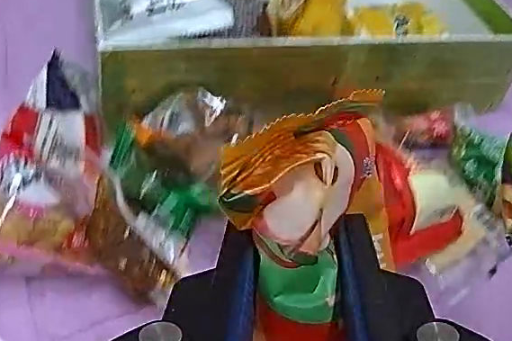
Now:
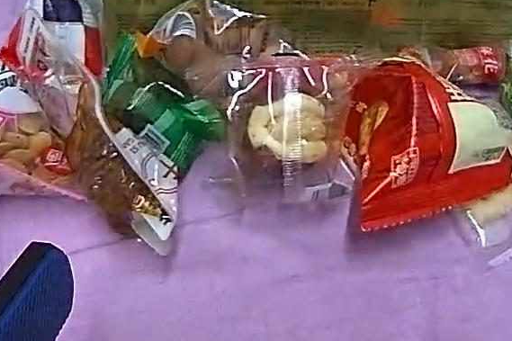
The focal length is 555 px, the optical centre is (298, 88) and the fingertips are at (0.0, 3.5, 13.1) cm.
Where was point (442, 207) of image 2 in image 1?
[405, 262]
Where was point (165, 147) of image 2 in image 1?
[171, 223]
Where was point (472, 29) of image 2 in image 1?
[422, 95]
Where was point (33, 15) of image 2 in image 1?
[40, 108]
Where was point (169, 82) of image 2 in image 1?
[171, 168]
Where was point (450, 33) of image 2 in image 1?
[403, 101]
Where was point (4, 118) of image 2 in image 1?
[34, 211]
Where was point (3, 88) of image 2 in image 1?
[28, 183]
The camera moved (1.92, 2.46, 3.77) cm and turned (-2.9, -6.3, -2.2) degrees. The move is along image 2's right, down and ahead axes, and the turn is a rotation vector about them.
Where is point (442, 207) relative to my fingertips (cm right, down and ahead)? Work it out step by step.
Match in image 1: (405, 262)
Lens distortion: too large to triangulate
Depth by eye: about 20.8 cm
Right of the camera: about 5.6 cm
Down from the camera: about 4.6 cm
Offset = (right, down, depth) - fingertips = (5.6, 4.6, 20.8) - (0.0, 3.5, 13.1) = (5.6, 1.1, 7.7) cm
Between the fingers? no
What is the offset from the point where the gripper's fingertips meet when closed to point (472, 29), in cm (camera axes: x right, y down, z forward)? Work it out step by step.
Match in image 1: (422, 95)
Lens distortion: too large to triangulate
Depth by eye: about 30.1 cm
Right of the camera: about 9.8 cm
Down from the camera: about -3.3 cm
Offset = (right, down, depth) - fingertips = (9.8, -3.3, 30.1) - (0.0, 3.5, 13.1) = (9.8, -6.8, 17.0) cm
Between the fingers? no
